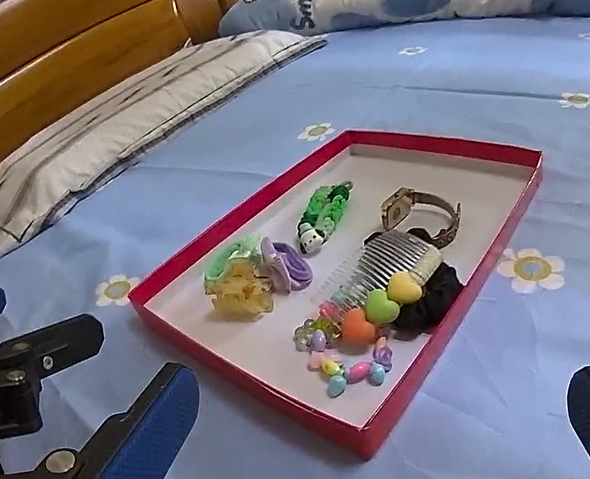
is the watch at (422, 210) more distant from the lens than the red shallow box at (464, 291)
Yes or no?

Yes.

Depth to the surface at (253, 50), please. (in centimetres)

83.4 centimetres.

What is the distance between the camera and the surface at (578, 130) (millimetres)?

379 millimetres.

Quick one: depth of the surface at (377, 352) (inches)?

9.3 inches.

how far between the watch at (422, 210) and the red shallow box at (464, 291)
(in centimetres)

13.2 centimetres.

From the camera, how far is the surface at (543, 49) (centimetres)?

58.8 centimetres.

